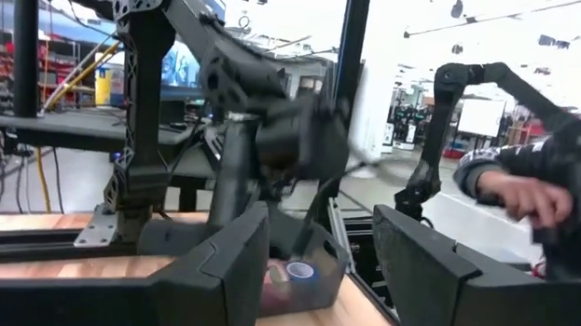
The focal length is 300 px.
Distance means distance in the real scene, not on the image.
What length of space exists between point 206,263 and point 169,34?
1.489 feet

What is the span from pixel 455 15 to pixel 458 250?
224.93 inches

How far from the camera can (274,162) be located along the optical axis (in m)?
0.301

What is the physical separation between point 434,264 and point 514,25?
5.779 metres

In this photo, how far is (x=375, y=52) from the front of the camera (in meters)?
4.023

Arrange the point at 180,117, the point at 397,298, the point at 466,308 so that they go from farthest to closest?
the point at 180,117
the point at 397,298
the point at 466,308

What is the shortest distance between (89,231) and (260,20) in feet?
14.710

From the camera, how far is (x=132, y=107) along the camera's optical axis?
0.453 metres

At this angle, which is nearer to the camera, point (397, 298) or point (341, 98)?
point (397, 298)

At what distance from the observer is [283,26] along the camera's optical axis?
14.642 feet

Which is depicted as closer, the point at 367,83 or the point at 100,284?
the point at 100,284

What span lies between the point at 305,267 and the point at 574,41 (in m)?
5.634

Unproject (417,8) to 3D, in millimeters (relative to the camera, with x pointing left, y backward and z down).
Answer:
(-2023, -4755, -2461)

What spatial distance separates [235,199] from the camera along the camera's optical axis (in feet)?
0.985

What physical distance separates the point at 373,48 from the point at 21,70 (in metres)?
3.936

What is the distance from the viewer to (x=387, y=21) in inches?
157.06

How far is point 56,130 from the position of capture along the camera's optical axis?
781mm

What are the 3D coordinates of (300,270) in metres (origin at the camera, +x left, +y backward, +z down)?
(-0.016, -0.463, 0.166)

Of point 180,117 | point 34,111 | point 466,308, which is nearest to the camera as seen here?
point 466,308

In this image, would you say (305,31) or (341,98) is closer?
(341,98)

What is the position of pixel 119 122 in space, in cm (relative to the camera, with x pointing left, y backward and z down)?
(52.5, -93.1, -12.5)

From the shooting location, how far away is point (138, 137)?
46.4 centimetres

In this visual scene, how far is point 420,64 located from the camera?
4938 mm
